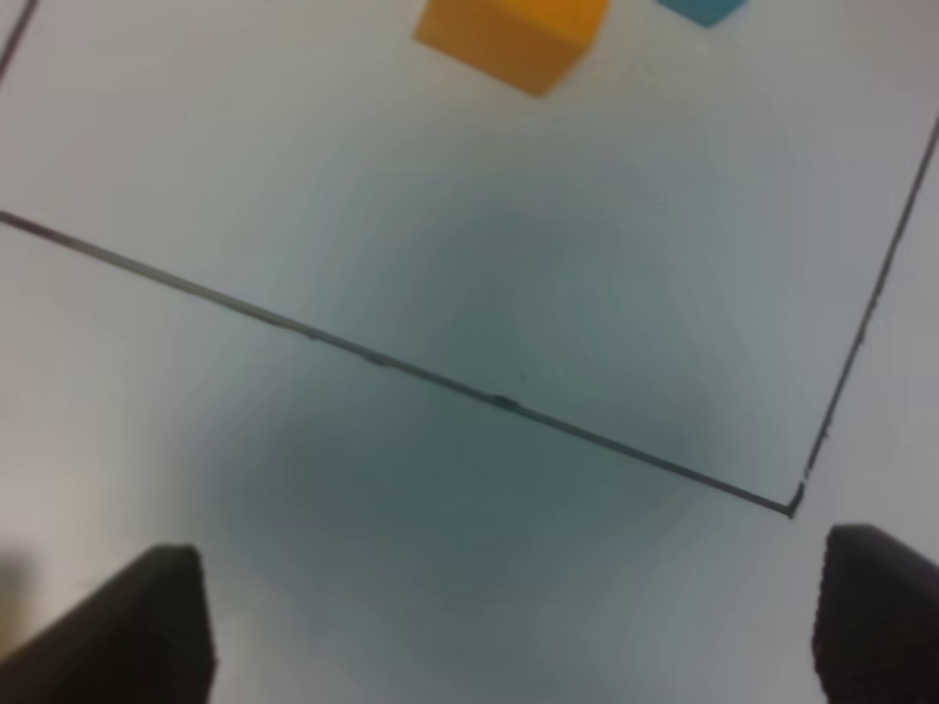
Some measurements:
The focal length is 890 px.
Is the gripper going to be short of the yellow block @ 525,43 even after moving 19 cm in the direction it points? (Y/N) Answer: N.
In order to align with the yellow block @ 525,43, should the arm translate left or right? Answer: Right, judging by the image.
